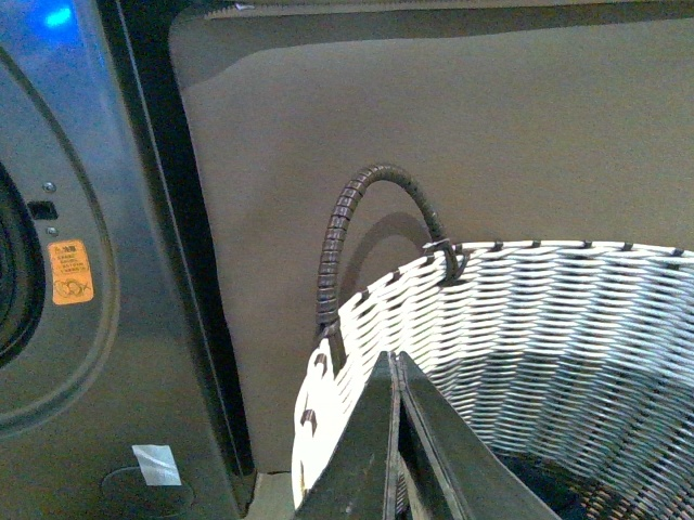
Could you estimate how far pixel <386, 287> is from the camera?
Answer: Roughly 29.8 cm from the viewpoint.
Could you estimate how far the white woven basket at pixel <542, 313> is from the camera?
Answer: Roughly 38.5 cm from the viewpoint.
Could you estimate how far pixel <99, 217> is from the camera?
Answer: Roughly 34.0 cm from the viewpoint.
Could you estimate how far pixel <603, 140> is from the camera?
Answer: Roughly 32.2 cm from the viewpoint.
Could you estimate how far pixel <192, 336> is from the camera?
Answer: Roughly 40.4 cm from the viewpoint.
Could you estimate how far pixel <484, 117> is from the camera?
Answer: Roughly 31.4 cm from the viewpoint.
